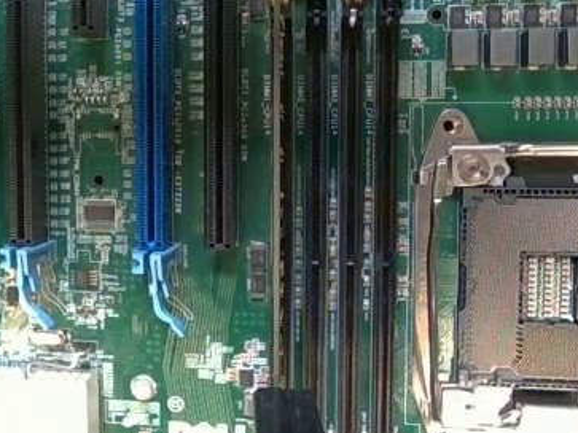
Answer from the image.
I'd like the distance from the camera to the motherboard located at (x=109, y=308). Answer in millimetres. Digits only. 198
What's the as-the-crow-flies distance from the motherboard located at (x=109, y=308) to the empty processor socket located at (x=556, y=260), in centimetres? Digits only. 13.6
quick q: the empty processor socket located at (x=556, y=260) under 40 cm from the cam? Yes.
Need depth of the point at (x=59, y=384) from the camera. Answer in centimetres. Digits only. 19.4
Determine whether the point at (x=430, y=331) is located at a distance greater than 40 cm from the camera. No.
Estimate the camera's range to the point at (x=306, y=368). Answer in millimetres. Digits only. 195
